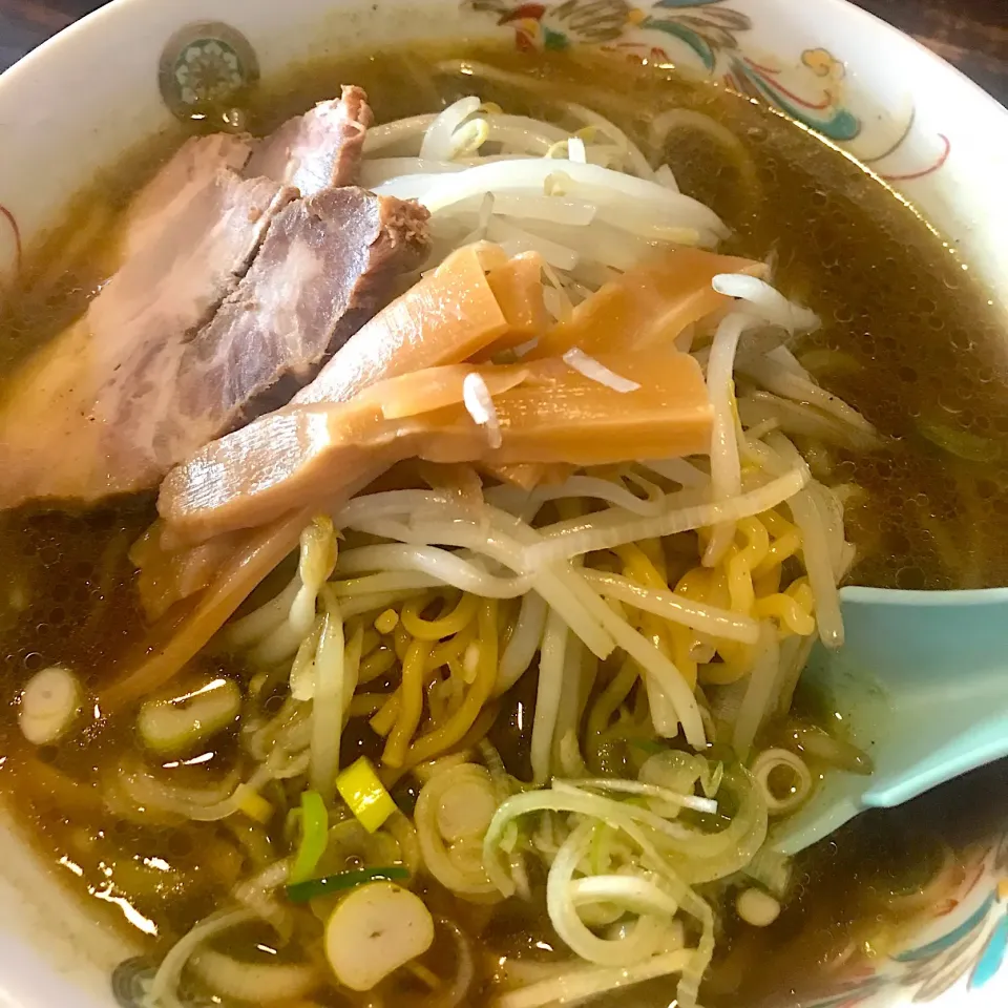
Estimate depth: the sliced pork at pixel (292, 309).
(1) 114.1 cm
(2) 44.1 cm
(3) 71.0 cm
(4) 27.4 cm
(4)
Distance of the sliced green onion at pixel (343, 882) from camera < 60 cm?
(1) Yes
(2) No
(1)
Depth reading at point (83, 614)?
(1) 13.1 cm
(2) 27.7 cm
(2)
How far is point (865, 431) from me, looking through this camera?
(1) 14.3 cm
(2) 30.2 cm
(2)
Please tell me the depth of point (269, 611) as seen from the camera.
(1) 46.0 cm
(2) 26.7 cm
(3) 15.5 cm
(2)
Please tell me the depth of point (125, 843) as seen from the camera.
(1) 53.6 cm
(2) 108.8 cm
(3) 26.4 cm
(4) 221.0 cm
(3)
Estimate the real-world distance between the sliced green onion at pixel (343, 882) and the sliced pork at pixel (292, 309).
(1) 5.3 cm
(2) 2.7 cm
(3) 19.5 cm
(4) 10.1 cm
(4)
